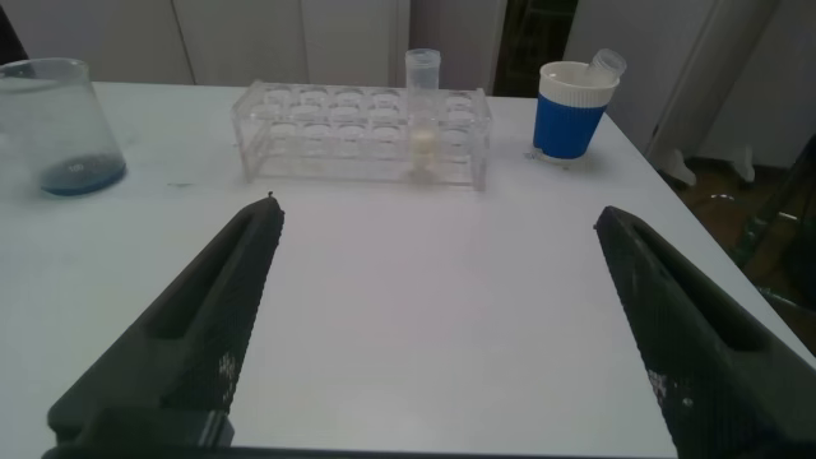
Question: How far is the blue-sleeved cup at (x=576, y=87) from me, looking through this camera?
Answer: 393 mm

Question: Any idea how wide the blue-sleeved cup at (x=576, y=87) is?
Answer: 64 mm

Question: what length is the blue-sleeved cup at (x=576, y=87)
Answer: 103 mm

